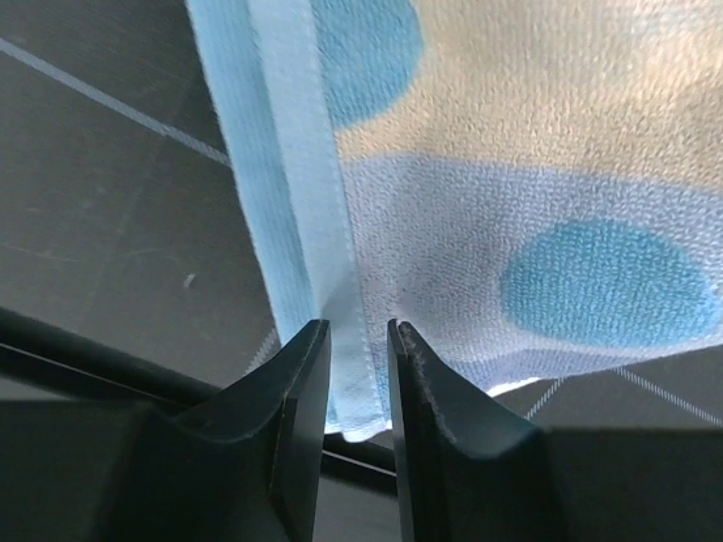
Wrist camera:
The range from the camera to the pastel towel at column 535, row 158 is 11.7 cm.
The surface at column 647, row 209 appears at a camera distance of 11.2 cm.
The surface at column 581, row 75 sits 10.6 cm from the camera.
The camera depth at the surface at column 344, row 421 is 17.3 cm.
The estimated depth of the surface at column 294, row 30 from the camera is 11.7 cm.
Measured from the camera, the surface at column 366, row 290 is 15.0 cm away.
